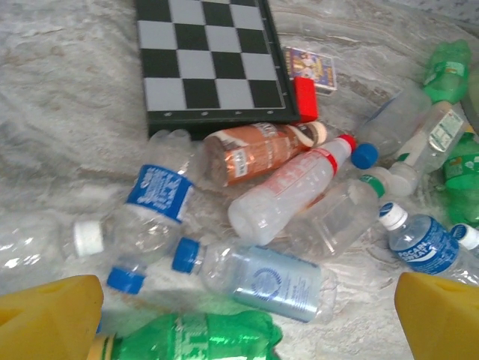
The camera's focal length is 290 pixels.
from the fingertips to the green bottle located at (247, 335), what's the x, y, z offset in millimeters? axes are x right, y down, z forward. -> (2, 98, 157)
